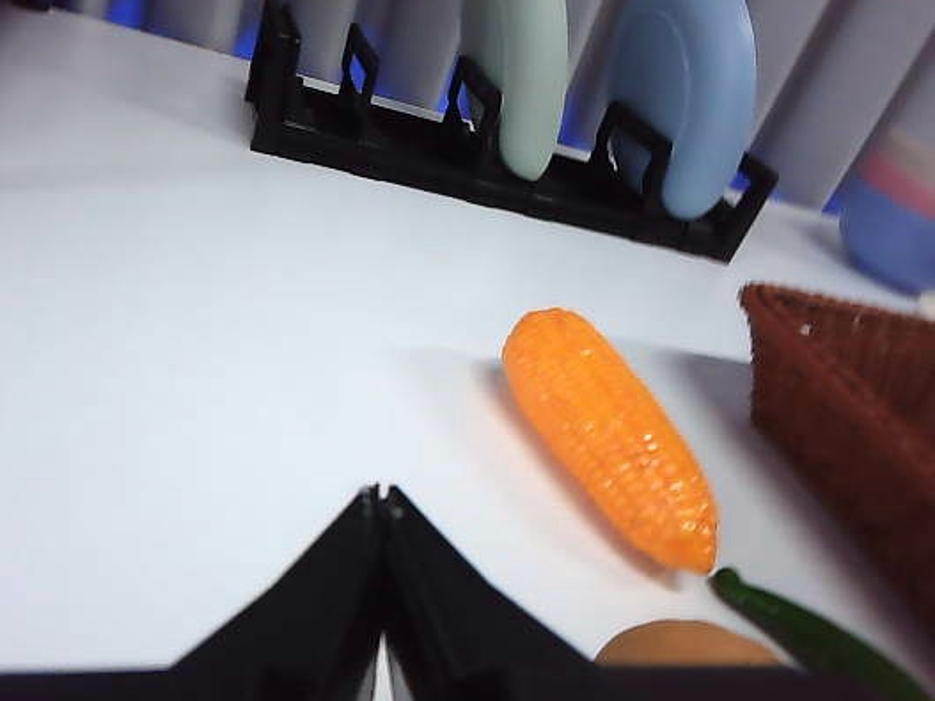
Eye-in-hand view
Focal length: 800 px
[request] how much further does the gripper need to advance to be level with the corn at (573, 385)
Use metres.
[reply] approximately 0.186 metres
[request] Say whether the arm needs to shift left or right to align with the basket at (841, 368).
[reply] right
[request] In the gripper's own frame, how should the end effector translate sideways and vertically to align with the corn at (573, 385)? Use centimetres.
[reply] right by 7.8 centimetres, down by 5.6 centimetres
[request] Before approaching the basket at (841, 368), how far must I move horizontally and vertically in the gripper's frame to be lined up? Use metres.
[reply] right by 0.206 metres, down by 0.062 metres
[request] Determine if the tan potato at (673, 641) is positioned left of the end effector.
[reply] no
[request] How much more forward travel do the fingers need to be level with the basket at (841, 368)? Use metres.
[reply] approximately 0.222 metres
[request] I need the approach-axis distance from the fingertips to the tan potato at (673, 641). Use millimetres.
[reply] approximately 59 millimetres
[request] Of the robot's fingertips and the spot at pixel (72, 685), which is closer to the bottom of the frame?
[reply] the spot at pixel (72, 685)
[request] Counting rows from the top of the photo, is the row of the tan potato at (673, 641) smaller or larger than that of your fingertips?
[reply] larger
